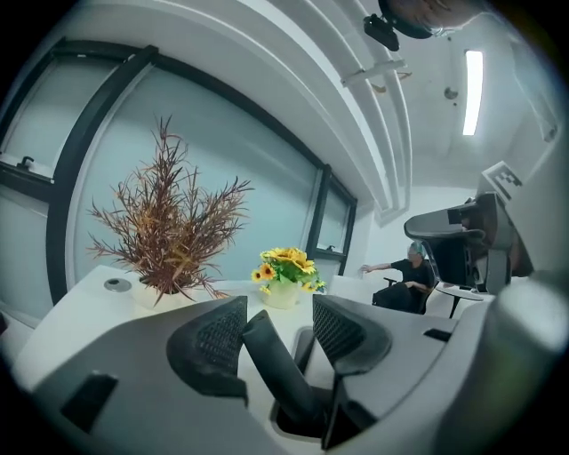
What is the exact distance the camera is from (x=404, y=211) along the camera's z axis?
2066 mm

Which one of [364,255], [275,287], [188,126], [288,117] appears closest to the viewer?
[275,287]

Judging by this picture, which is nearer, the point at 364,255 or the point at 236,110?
the point at 236,110

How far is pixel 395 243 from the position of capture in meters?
2.101

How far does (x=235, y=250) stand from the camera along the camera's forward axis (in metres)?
0.796

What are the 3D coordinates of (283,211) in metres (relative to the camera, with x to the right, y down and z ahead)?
(-0.010, -0.125, 1.028)

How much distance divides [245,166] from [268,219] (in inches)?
15.39

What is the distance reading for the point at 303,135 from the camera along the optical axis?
932 millimetres

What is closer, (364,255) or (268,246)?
(268,246)

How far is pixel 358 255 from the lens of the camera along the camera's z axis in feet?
5.561

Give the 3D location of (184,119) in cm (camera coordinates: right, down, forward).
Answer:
(-53.6, -58.5, 50.1)

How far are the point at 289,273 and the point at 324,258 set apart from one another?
4.172 ft

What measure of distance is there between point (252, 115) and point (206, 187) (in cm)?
60.0

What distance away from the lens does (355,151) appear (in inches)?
46.93

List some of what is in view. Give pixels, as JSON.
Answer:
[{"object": "dark remote control", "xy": [277, 368]}]

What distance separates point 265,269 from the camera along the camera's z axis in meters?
0.351

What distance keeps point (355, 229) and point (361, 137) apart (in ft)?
3.990

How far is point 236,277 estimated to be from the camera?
810mm
